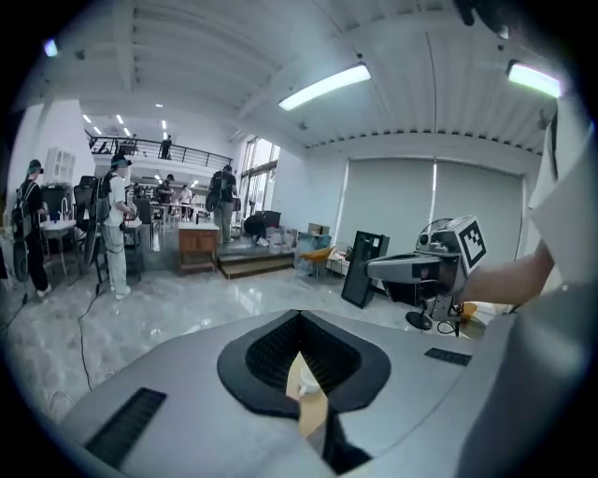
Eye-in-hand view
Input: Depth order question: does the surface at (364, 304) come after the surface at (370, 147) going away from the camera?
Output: No
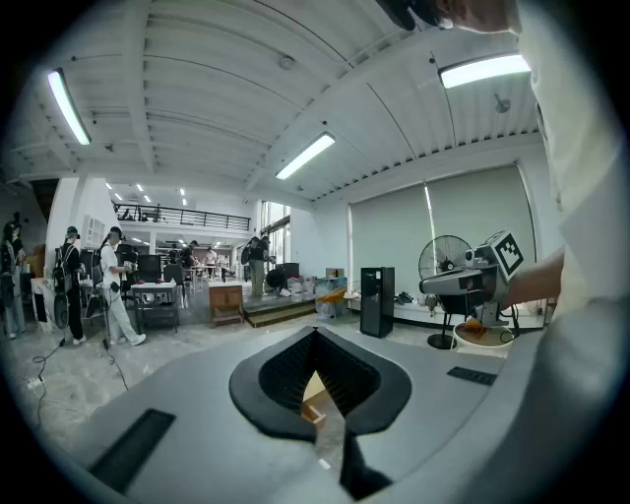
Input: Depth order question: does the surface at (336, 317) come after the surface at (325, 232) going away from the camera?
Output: No
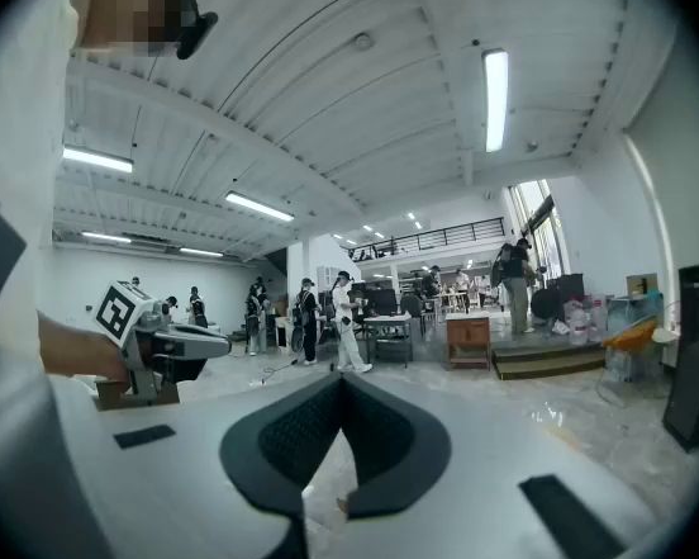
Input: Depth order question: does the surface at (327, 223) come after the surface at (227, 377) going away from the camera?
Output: Yes
